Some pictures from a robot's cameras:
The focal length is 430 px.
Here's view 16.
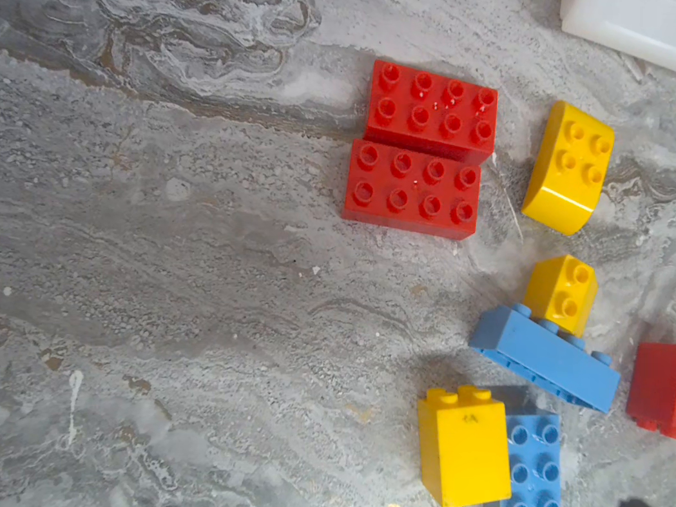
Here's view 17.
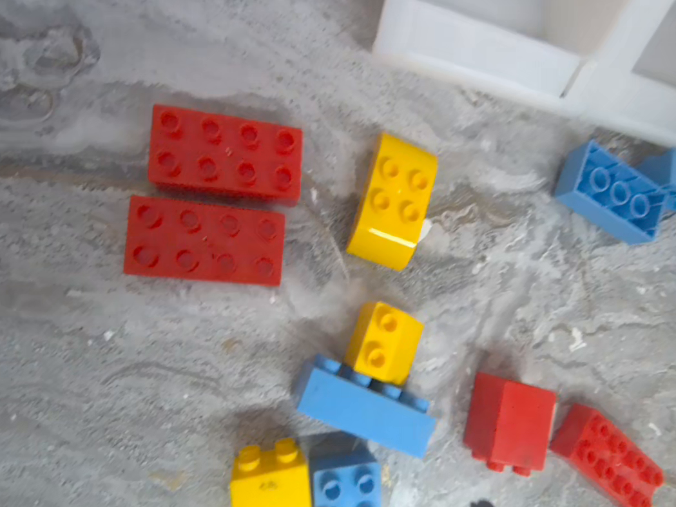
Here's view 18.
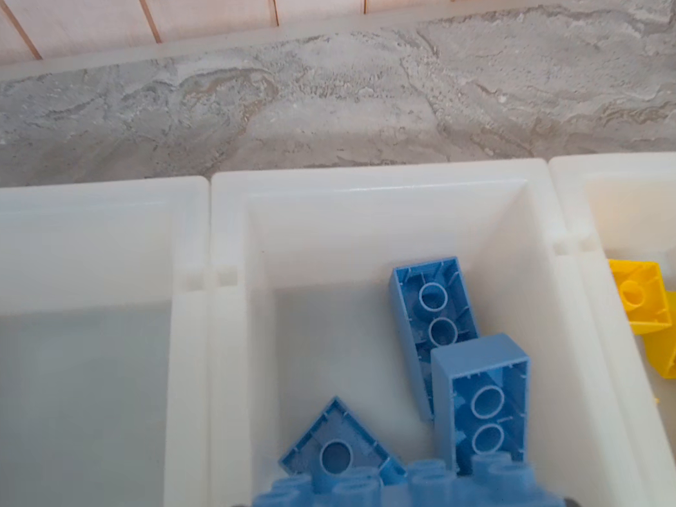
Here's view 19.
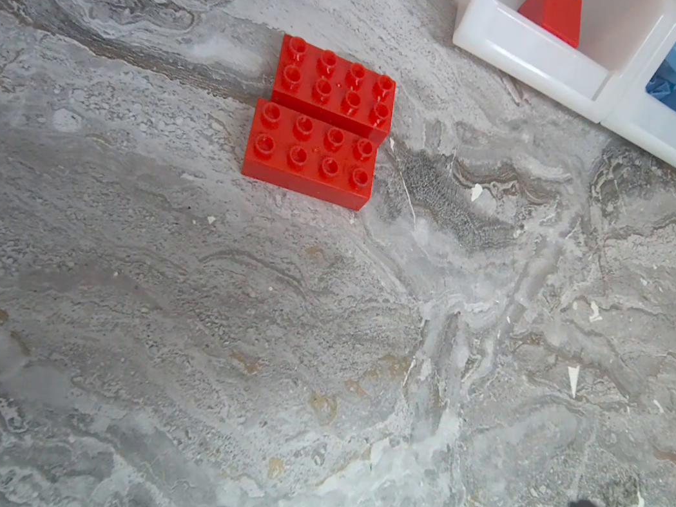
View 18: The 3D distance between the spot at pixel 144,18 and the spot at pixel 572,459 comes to 32.7 cm.
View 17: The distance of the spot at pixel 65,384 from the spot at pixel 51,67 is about 13.1 cm.
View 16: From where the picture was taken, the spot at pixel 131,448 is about 19.6 cm away.
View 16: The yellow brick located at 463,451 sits 17.6 cm from the camera.
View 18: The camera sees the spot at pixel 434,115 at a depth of 26.7 cm.
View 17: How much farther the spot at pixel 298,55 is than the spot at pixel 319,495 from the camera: 3.9 cm.
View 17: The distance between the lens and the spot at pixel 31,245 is 21.0 cm.
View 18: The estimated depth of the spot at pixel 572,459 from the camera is 13.0 cm.
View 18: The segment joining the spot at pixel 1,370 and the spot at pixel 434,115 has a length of 24.5 cm.
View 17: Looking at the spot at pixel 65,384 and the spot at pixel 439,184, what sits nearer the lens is the spot at pixel 65,384.
